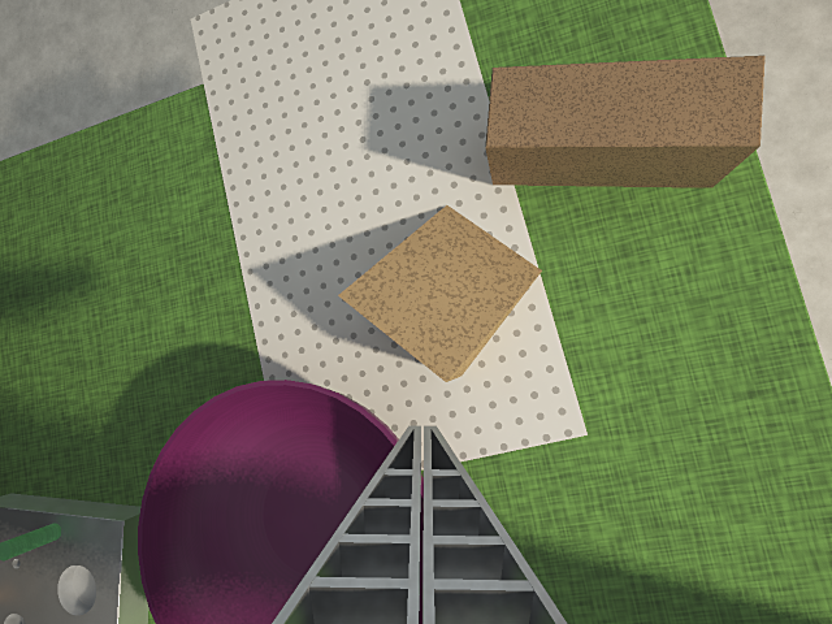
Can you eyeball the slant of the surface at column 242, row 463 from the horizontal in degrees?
30
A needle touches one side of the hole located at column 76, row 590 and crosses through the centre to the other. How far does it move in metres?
0.03
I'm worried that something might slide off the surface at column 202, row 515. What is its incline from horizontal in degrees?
41
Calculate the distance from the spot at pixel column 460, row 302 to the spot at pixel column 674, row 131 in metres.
0.14
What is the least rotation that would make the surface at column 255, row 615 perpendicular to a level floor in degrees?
51
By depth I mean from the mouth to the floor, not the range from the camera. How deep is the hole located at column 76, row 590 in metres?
0.01
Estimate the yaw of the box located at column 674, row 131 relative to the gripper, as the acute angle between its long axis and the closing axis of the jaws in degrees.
5
